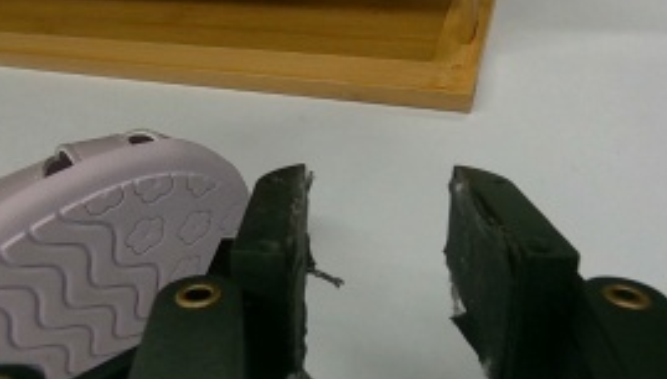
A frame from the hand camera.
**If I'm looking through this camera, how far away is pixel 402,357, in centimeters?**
15.6 cm

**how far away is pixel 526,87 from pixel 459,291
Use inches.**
6.1 in

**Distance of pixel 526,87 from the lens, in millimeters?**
225 mm

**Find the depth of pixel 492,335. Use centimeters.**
8.0 cm

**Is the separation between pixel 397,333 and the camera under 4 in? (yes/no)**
No

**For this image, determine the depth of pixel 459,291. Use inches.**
3.8 in

